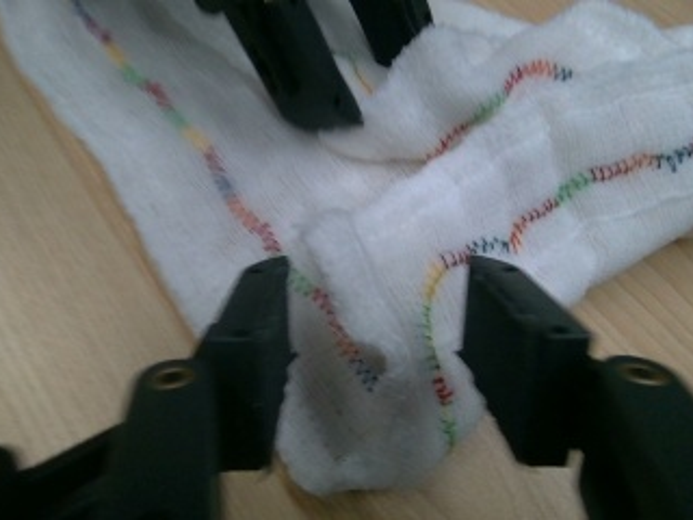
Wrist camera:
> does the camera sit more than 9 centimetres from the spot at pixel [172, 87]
yes
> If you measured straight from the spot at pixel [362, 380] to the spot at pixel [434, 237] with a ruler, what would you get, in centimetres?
3.6 centimetres
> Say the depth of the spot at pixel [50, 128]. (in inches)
5.4 inches
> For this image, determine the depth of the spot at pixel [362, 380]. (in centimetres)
9.4 centimetres
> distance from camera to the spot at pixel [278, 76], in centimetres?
13.1 centimetres
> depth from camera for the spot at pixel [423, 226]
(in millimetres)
108 millimetres
